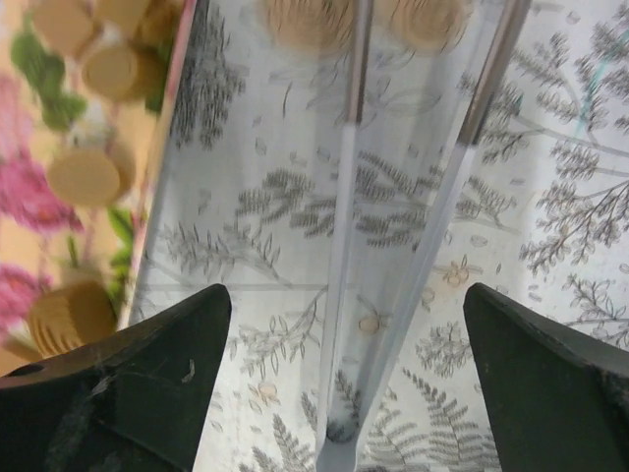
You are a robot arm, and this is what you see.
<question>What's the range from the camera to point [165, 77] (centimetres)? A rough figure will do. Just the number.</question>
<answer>16</answer>
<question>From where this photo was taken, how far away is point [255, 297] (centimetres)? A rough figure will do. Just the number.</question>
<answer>18</answer>
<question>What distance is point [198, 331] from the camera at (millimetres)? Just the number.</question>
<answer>121</answer>
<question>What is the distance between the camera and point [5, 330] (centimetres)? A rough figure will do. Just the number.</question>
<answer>20</answer>
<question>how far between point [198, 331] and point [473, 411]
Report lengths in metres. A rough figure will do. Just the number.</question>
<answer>0.13</answer>
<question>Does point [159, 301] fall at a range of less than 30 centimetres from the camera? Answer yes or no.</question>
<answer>yes</answer>
